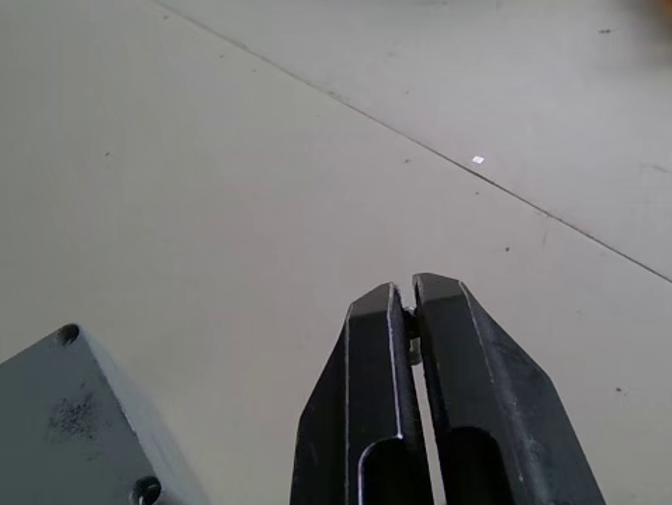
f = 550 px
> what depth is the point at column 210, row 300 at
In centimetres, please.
22.3 cm from the camera.
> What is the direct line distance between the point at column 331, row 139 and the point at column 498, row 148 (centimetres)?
Close to 8.5 cm.
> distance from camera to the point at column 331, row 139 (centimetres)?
29.0 cm.
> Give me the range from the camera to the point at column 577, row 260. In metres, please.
It's about 0.225 m away.
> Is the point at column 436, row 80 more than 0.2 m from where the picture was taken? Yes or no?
Yes.
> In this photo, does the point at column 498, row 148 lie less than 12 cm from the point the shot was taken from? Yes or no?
No.
